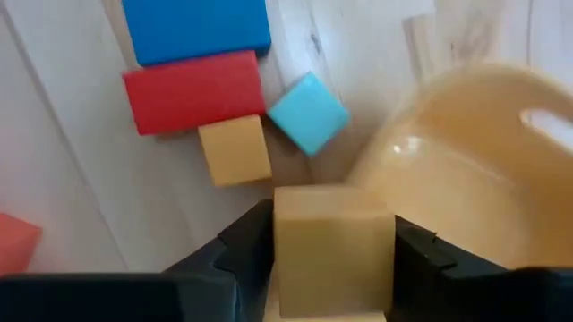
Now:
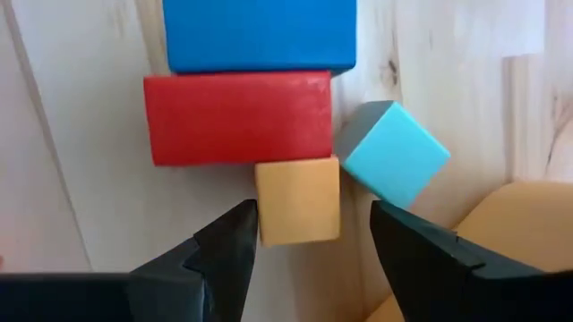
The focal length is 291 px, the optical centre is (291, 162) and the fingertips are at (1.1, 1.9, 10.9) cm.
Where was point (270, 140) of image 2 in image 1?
[216, 106]
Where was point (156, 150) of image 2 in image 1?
[138, 125]
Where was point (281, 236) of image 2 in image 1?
[226, 178]
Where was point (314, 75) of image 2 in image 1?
[242, 55]
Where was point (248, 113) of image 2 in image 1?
[197, 89]
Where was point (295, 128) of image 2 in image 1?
[231, 96]
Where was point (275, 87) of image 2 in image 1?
[214, 67]
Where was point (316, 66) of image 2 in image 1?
[242, 47]
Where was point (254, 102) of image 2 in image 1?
[201, 80]
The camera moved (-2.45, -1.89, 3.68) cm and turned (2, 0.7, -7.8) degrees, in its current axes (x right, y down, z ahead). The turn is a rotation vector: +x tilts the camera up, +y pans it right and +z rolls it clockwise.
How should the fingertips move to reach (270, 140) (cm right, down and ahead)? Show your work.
In image 1: (216, 106)
Lens distortion: small
Without the rotation = (216, 106) rotated by (-2, -0.7, 7.8) degrees = (220, 106)
Parallax in x = 220 − 270 = -50 px
Pixels from centre = 220 − 291 = -71 px
Depth = (focal length × move right − pixels from centre × move ahead) / parallax = (291 × (-2.45) − (-71) × 3.68) / (-50) = (-712.95 − (-261.28)) / (-50) = -451.67 / (-50) = 9.0 cm
Right of the camera = (x − centre x) × depth / focal length = (270 − 291) × 9.0 / 291 = -0.6 cm
Down from the camera = (y − centre y) × depth / focal length = (140 − 162) × 9.0 / 291 = -0.7 cm
Offset = (right, down, depth) − fingertips = (-0.6, -0.7, 9.0) − (1.1, 1.9, 10.9) = (-1.7, -2.6, -1.9) cm
Between the fingers? no
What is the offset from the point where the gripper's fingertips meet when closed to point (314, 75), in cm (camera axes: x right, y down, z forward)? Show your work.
In image 1: (242, 55)
Lens distortion: small
Without the rotation = (242, 55) rotated by (-2, -0.7, 7.8) degrees = (253, 60)
Parallax in x = 253 − 314 = -61 px
Pixels from centre = 253 − 291 = -38 px
Depth = (focal length × move right − pixels from centre × move ahead) / parallax = (291 × (-2.45) − (-38) × 3.68) / (-61) = (-712.95 − (-139.84)) / (-61) = -573.11 / (-61) = 9.4 cm
Right of the camera = (x − centre x) × depth / focal length = (314 − 291) × 9.4 / 291 = 0.7 cm
Down from the camera = (y − centre y) × depth / focal length = (75 − 162) × 9.4 / 291 = -2.8 cm
Offset = (right, down, depth) − fingertips = (0.7, -2.8, 9.4) − (1.1, 1.9, 10.9) = (-0.4, -4.7, -1.5) cm
Between the fingers? no
